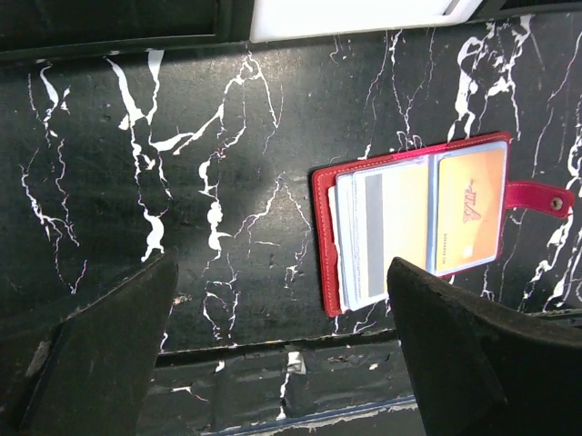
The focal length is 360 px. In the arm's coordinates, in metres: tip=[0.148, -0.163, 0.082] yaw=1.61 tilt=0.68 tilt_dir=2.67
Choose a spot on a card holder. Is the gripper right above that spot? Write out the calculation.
Card holder: pixel (327, 236)
Spot straight below the gripper: (239, 222)
Offset right in the image ≈ 0.055 m
Offset up in the image ≈ -0.013 m
Image right, in the arm's axes = (cos(yaw), sin(yaw)) = (cos(1.61), sin(1.61)) = (-0.039, 0.999)
Image up, in the arm's axes = (-sin(yaw), cos(yaw)) = (-0.999, -0.039)
Move = offset right × image right + offset up × image up = 0.055 × (-0.039, 0.999) + (-0.013) × (-0.999, -0.039) = (0.011, 0.055) m
Goal = tip + move = (0.148, -0.163) + (0.011, 0.055) = (0.159, -0.108) m
Length of the move = √(0.011² + 0.055²) = 0.056 m
Lined up (within 0.02 m)? 0.056 ≥ 0.02, so no
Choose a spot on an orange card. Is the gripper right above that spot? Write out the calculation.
Orange card: pixel (468, 213)
Spot straight below the gripper: (239, 222)
Offset right in the image ≈ 0.165 m
Offset up in the image ≈ -0.007 m (measured parallel to the ground, though from here the point appears above the landing spot)
Image right, in the arm's axes = (cos(yaw), sin(yaw)) = (cos(1.61), sin(1.61)) = (-0.039, 0.999)
Image up, in the arm's axes = (-sin(yaw), cos(yaw)) = (-0.999, -0.039)
Move = offset right × image right + offset up × image up = 0.165 × (-0.039, 0.999) + (-0.007) × (-0.999, -0.039) = (0.001, 0.165) m
Goal = tip + move = (0.148, -0.163) + (0.001, 0.165) = (0.149, 0.002) m
Length of the move = √(0.001² + 0.165²) = 0.165 m
Lined up (within 0.02 m)? 0.165 ≥ 0.02, so no
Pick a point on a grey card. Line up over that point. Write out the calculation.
Grey card: pixel (373, 232)
Spot straight below the gripper: (239, 222)
Offset right in the image ≈ 0.085 m
Offset up in the image ≈ -0.012 m
Image right, in the arm's axes = (cos(yaw), sin(yaw)) = (cos(1.61), sin(1.61)) = (-0.039, 0.999)
Image up, in the arm's axes = (-sin(yaw), cos(yaw)) = (-0.999, -0.039)
Move = offset right × image right + offset up × image up = 0.085 × (-0.039, 0.999) + (-0.012) × (-0.999, -0.039) = (0.009, 0.085) m
Goal = tip + move = (0.148, -0.163) + (0.009, 0.085) = (0.157, -0.078) m
Length of the move = √(0.009² + 0.085²) = 0.085 m
Lined up before the move (within 0.02 m)? 0.085 ≥ 0.02, so no
